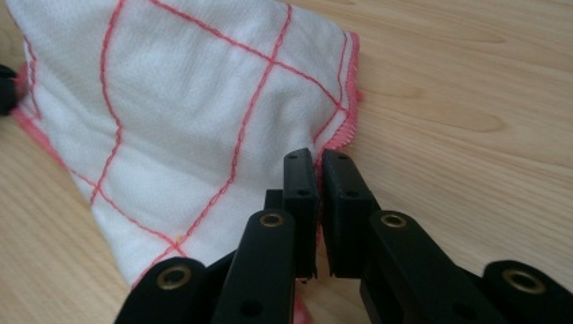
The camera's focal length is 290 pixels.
Q: Tell me the distance from the camera to the cloth at (189, 127). Use centimeters.
A: 12.5 centimetres
Q: Please determine whether point (270, 195) is closer to the camera than point (165, 177). (Y/N)
A: Y
Q: Estimate the true distance between the cloth at (189, 127) and point (411, 84). Use centimeters.
A: 12.3 centimetres
Q: how far apart point (422, 172) and point (558, 43)
Use centimeters.
A: 12.2 centimetres
Q: How far does the camera sit from point (227, 224), in centimeters?
A: 11.6 centimetres
Q: How far does point (422, 172) lie from the point of view of this shot, in centimeters?
A: 13.8 centimetres
